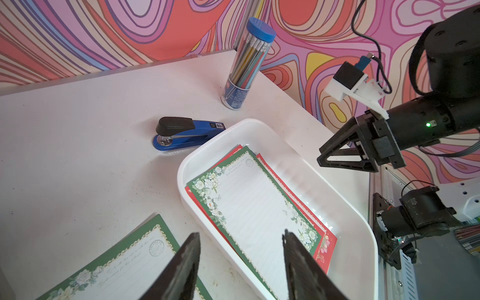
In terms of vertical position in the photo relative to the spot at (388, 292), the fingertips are further up.
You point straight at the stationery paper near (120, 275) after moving 15.3 cm to the left and 14.4 cm down.
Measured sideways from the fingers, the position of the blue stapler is 11.4 cm to the left.
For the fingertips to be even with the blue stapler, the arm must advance 24.1 cm.
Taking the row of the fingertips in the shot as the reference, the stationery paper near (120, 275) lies below it.
